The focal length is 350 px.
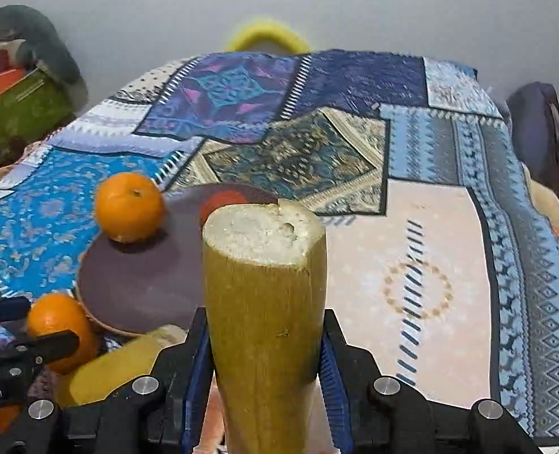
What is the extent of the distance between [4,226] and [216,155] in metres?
0.283

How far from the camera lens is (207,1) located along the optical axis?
110.2 centimetres

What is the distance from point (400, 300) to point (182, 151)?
31.6cm

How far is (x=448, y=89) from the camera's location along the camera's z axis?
0.435 m

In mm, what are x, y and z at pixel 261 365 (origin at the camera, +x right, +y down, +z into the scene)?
(-5, 38, 90)

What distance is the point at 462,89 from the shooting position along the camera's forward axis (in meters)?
0.430

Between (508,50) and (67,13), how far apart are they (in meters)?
1.841

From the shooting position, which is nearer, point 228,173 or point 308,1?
point 228,173

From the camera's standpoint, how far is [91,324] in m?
0.230

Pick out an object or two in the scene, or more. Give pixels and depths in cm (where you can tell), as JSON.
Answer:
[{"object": "red tomato", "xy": [223, 202]}, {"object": "green box", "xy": [11, 120], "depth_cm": 109.0}, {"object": "purple-brown plate", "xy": [136, 290], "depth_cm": 27.0}]

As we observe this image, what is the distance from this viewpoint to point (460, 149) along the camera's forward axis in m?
0.377

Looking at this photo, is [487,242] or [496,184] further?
[496,184]

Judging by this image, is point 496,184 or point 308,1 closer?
point 496,184

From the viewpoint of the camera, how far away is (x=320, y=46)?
1184mm

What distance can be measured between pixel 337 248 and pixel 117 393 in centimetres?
23.3

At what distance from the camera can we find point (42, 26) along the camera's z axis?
106.8 centimetres

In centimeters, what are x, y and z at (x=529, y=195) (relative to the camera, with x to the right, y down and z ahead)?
(29.2, -3.9, 33.1)

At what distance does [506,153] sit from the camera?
361 millimetres
